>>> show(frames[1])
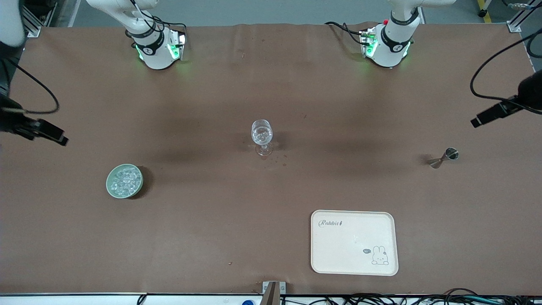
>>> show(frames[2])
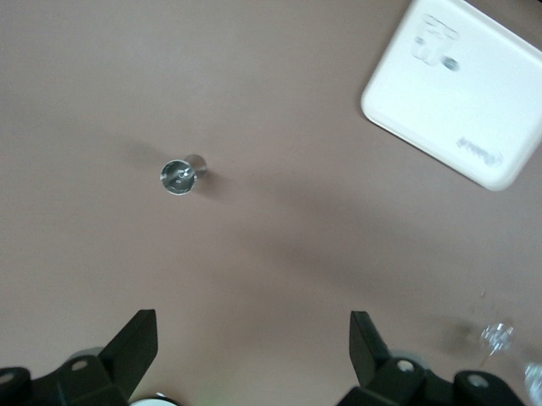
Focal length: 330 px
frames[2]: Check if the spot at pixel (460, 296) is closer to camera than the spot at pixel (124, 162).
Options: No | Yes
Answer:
No
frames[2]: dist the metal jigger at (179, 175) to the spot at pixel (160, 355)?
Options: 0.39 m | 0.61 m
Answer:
0.39 m
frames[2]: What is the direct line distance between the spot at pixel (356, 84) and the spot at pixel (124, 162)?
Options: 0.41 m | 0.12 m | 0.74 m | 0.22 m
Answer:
0.41 m
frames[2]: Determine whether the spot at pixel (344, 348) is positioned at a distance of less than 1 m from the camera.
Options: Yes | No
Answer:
Yes
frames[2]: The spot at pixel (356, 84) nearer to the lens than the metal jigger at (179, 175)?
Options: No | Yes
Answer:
No
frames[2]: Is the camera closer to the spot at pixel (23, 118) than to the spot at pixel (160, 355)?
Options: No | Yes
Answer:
Yes
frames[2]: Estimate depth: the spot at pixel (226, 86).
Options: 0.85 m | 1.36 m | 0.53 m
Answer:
0.53 m
